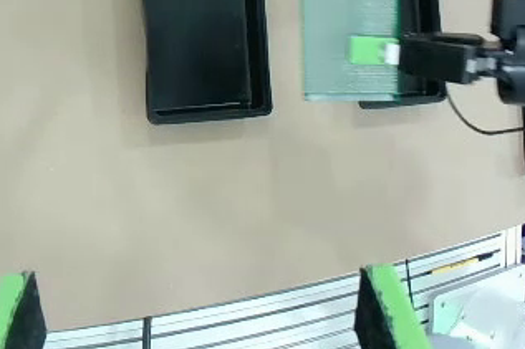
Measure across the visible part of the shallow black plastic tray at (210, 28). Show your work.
Physical size ≈ 13.1 cm
Edges: (145, 33), (266, 25)
Size in the image = √((266 − 145)² + (33 − 25)²) = 121 px
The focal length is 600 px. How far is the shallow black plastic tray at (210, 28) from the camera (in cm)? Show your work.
Distance from the camera = focal length × physical size / size in the image = 600 × 13.1 / 121 = 65.0 cm
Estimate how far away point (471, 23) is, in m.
0.785
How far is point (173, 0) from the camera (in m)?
0.634
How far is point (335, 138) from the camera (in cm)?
70.3
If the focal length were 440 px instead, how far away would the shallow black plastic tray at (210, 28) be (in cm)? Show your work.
Distance from the camera = focal length × physical size / size in the image = 440 × 13.1 / 121 = 47.6 cm
